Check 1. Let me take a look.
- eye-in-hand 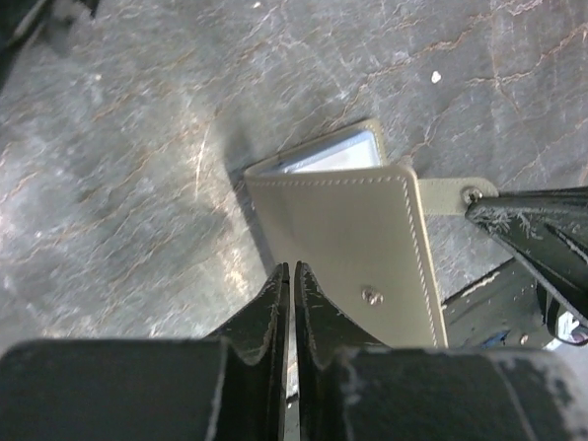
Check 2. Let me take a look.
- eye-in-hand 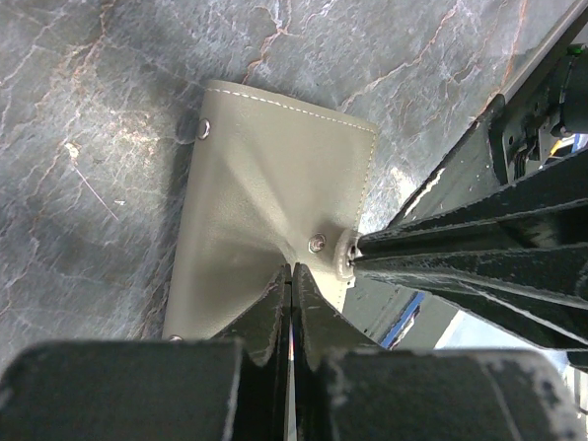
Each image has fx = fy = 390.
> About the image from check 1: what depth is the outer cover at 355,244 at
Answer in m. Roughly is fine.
0.14 m
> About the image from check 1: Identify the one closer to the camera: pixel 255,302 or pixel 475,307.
pixel 255,302
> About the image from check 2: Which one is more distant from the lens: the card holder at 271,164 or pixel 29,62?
the card holder at 271,164
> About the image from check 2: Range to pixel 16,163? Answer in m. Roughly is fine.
0.10 m
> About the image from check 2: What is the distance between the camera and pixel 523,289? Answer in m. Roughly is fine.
0.10 m
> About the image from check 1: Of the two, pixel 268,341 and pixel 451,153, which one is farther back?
pixel 451,153
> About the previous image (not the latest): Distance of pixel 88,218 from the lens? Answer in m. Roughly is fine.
0.15 m
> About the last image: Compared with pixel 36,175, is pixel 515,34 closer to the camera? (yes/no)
no
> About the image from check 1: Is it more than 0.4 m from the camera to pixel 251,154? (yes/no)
no
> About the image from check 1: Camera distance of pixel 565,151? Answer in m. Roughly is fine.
0.31 m
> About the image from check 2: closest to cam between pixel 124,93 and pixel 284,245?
pixel 124,93
